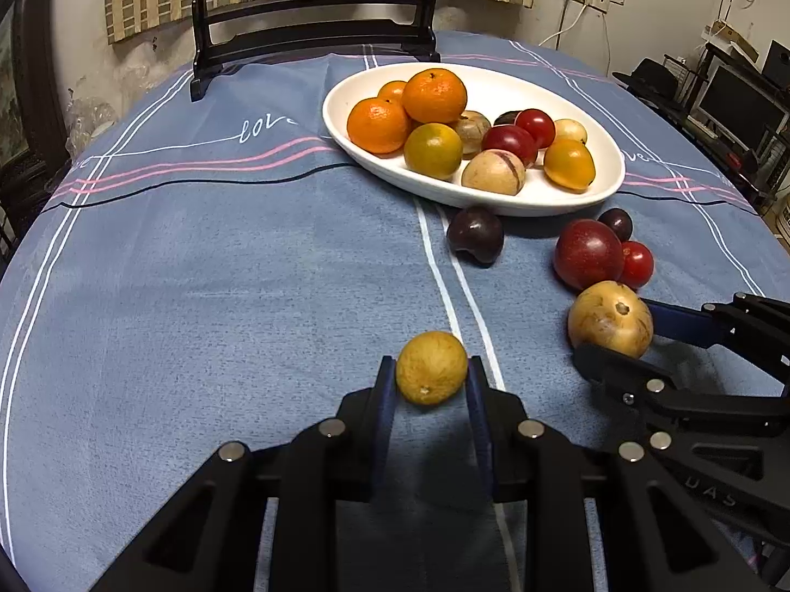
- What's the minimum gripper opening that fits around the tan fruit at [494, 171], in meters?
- Side to side, the width of the tan fruit at [494, 171] is about 0.034 m.
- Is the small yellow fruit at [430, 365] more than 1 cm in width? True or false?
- true
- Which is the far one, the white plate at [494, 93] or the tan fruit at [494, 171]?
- In this photo, of the white plate at [494, 93] and the tan fruit at [494, 171], the more distant one is the white plate.
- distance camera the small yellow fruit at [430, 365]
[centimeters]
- From the lens, the small yellow fruit at [430, 365] is about 10.8 cm away.
